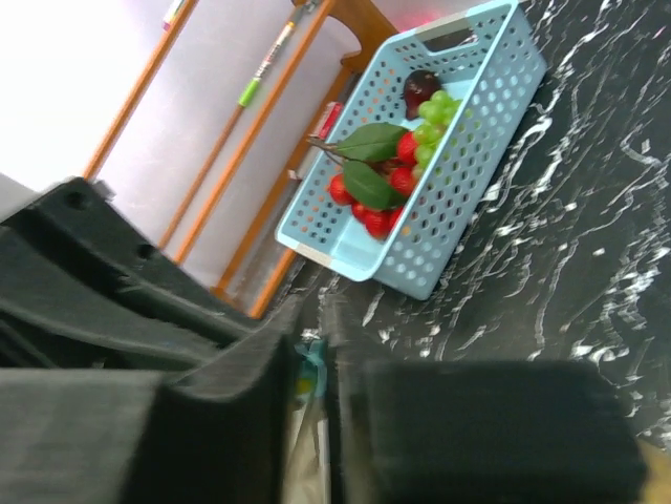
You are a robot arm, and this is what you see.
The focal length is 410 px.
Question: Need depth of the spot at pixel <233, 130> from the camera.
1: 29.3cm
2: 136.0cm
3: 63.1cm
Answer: 3: 63.1cm

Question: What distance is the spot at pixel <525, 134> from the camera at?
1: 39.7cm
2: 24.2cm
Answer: 1: 39.7cm

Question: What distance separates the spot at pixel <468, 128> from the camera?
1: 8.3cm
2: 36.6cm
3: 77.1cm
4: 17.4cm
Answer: 2: 36.6cm

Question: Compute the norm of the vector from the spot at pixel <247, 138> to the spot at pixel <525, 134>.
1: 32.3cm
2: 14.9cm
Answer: 1: 32.3cm

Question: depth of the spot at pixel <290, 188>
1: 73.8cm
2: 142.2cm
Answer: 1: 73.8cm

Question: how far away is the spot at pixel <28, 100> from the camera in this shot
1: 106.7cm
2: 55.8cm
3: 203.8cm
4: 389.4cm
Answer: 2: 55.8cm

